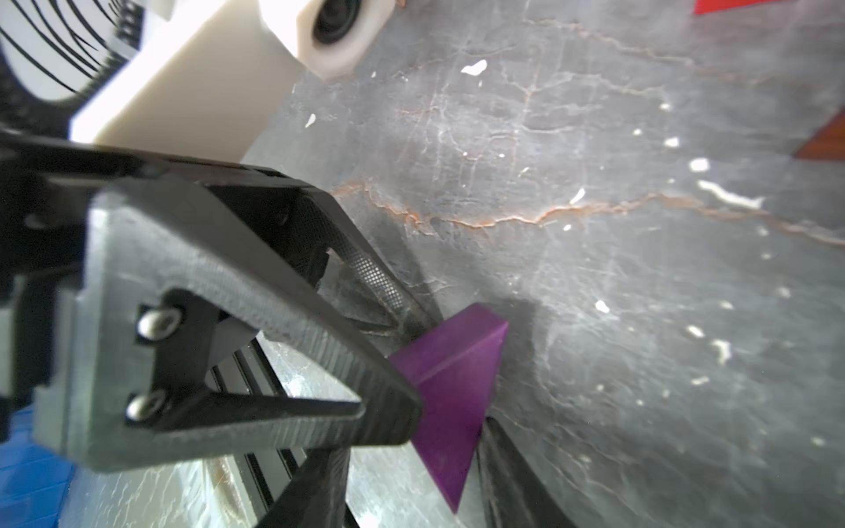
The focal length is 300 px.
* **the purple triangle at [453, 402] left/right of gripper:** right
